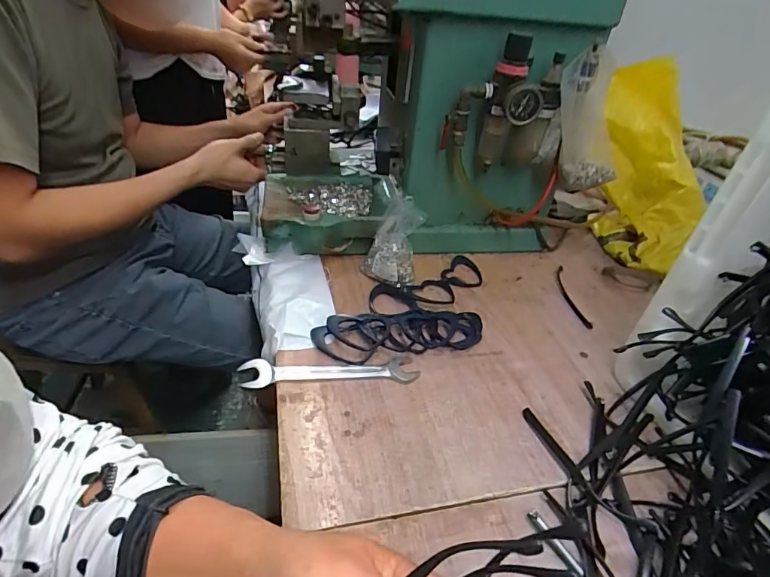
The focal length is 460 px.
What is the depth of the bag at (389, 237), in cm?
60.1
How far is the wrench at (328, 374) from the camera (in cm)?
46.9
